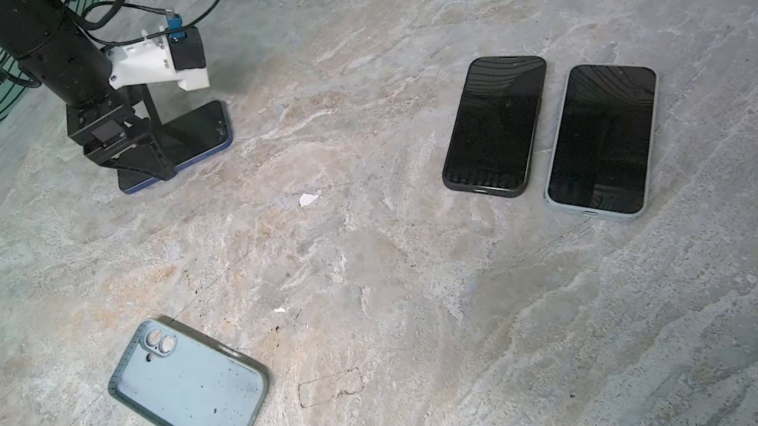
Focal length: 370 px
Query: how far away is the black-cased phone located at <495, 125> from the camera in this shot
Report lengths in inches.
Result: 14.0 in
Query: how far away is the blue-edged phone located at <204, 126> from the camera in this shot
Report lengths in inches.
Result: 17.9 in
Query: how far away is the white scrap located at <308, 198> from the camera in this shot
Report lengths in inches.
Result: 15.2 in
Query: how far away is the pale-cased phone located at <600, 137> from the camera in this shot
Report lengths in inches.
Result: 12.8 in
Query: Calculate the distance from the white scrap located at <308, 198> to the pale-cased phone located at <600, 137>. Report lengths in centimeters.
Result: 27.0 cm
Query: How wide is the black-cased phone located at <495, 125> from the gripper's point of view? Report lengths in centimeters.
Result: 7.3 cm
